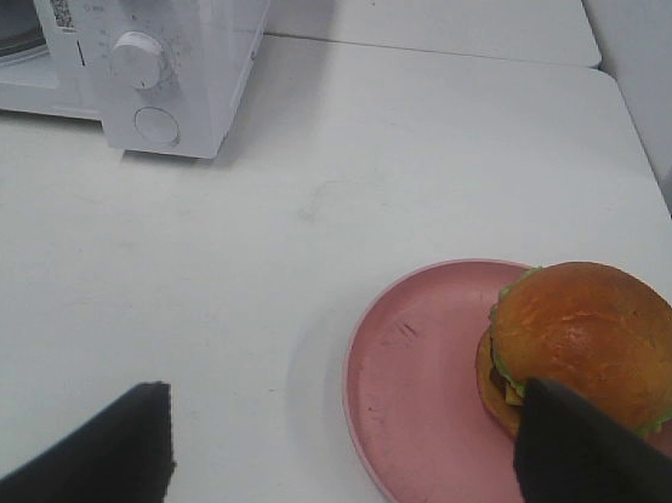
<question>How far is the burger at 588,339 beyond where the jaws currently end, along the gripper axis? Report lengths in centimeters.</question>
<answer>18.5 cm</answer>
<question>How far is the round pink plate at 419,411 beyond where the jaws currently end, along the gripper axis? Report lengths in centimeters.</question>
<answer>22.9 cm</answer>
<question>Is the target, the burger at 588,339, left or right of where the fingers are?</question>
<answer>Right</answer>
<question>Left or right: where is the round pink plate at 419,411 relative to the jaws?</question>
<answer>Right</answer>
